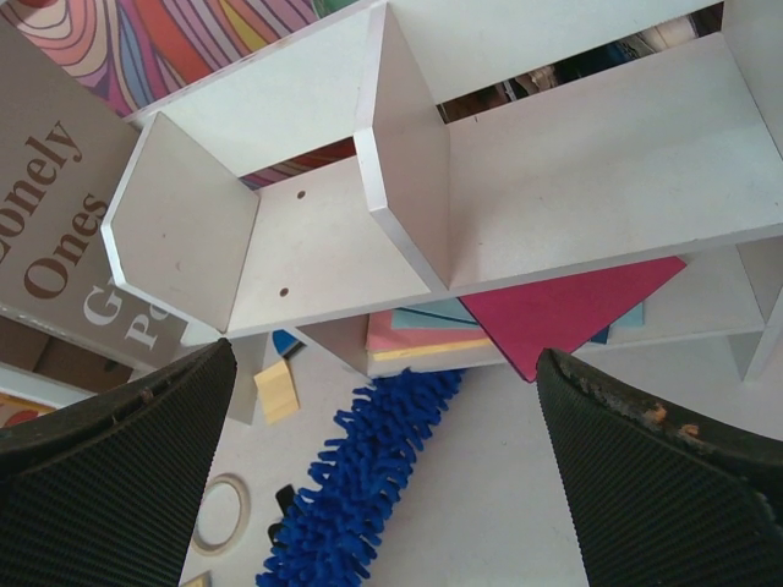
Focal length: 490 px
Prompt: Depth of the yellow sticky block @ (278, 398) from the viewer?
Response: About 65 centimeters.

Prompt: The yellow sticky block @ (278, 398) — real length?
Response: I'd say 8 centimeters.

